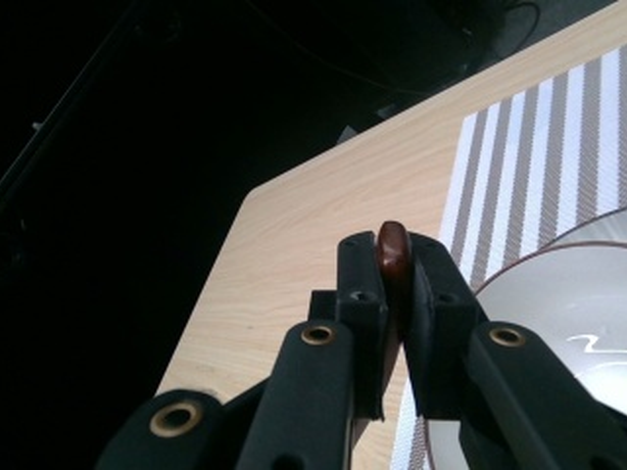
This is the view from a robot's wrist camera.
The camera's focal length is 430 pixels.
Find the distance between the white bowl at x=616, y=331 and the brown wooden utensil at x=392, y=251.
It's about 12.3 centimeters.
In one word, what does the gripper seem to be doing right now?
Holding
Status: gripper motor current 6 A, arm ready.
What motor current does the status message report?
The reported gripper motor current is 6 A.
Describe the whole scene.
A black gripper holds a slim, reddish-brown object above a light wood table. To the right, white dishware with a thin dark rim sits on a grey and white striped mat. The area beyond the table is mostly dark.
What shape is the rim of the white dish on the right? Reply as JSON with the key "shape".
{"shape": "round"}
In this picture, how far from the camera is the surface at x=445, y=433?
16.9 centimeters, roughly.
